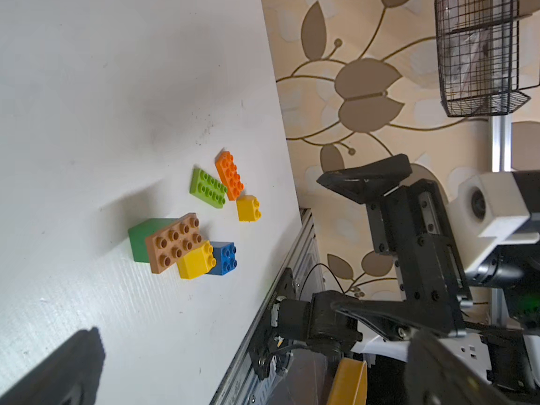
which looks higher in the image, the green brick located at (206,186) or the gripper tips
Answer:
The green brick located at (206,186) is higher in the image.
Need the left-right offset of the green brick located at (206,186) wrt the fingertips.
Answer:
Roughly 62 millimeters to the left.
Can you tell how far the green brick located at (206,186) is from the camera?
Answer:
I'd estimate 408 millimeters.
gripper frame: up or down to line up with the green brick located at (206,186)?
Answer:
It's down.
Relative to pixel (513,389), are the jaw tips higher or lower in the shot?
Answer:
The jaw tips are higher in the shot.
